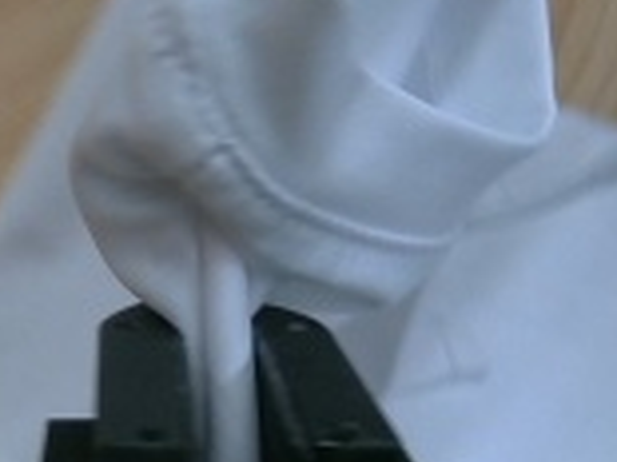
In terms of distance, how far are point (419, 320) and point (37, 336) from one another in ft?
0.31

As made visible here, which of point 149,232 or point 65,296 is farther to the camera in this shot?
point 65,296

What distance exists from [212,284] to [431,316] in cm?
12.6

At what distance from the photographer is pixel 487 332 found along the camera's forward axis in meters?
0.23

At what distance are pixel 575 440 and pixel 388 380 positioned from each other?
4.7 cm

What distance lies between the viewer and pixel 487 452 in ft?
0.66

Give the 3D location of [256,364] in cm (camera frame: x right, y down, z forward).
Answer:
(-0.6, 1.5, 9.8)

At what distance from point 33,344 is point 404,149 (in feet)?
0.32

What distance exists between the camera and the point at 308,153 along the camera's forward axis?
0.340 ft

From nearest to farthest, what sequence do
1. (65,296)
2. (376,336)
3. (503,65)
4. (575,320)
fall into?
1. (503,65)
2. (65,296)
3. (376,336)
4. (575,320)

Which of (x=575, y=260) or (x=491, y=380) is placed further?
(x=575, y=260)

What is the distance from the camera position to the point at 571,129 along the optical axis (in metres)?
0.29

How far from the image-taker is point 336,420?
8.2 centimetres

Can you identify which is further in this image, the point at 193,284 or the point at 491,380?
the point at 491,380

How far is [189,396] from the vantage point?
3.38 inches

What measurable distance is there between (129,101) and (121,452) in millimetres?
42

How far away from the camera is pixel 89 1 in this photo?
0.825 ft

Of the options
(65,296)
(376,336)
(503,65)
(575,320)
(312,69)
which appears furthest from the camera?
(575,320)

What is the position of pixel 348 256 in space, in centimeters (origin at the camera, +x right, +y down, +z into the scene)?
(0.5, 0.4, 11.9)

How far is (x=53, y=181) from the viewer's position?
0.20 m

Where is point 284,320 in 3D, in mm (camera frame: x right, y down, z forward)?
(-3, 11, 110)

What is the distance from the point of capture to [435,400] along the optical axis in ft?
0.68
